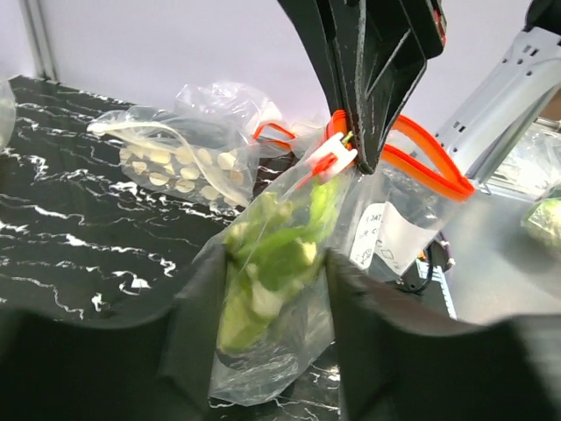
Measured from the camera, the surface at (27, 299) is 37.0 cm away.
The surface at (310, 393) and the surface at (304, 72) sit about 59.0 cm from each other.
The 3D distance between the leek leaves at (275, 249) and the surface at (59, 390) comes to 9.4 cm.
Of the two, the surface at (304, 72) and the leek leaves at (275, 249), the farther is the surface at (304, 72).
